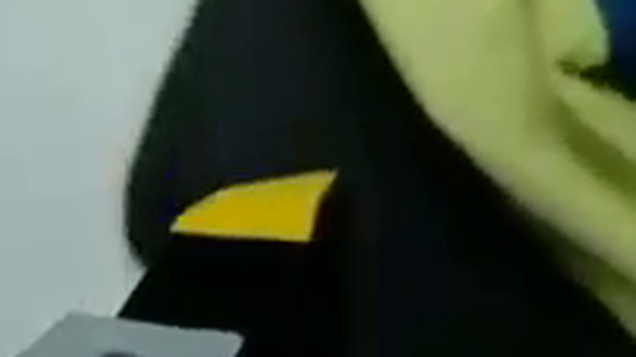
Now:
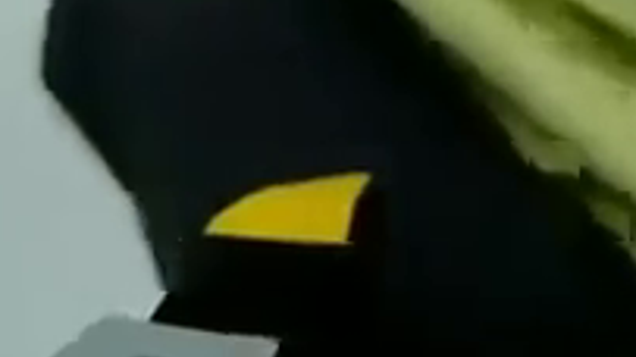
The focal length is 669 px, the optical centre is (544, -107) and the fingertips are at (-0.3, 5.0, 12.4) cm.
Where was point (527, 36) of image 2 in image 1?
[622, 215]
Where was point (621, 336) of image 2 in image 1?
out of view
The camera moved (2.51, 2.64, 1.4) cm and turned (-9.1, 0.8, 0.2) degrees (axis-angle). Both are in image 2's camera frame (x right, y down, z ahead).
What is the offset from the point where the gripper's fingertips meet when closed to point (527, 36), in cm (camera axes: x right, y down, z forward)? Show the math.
In image 1: (622, 215)
Lens distortion: too large to triangulate
Depth by eye ≈ 18.0 cm
Right of the camera = (x - centre x) × depth / focal length = (527 - 544) × 18.0 / 669 = -0.5 cm
Down from the camera = (y - centre y) × depth / focal length = (36 - (-107)) × 18.0 / 669 = 3.8 cm
Offset = (right, down, depth) - fingertips = (-0.5, 3.8, 18.0) - (-0.3, 5.0, 12.4) = (-0.2, -1.2, 5.6) cm
Would the fingertips close on that exact spot? no
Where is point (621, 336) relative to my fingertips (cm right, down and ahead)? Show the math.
In image 1: out of view, so can't triangulate
Depth by eye ≈ 13.4 cm
Right of the camera ≈ 1.9 cm
Down from the camera ≈ 10.6 cm
Offset = (right, down, depth) - fingertips = (1.9, 10.6, 13.4) - (-0.3, 5.0, 12.4) = (2.2, 5.6, 1.0) cm
Would the fingertips close on that exact spot? no
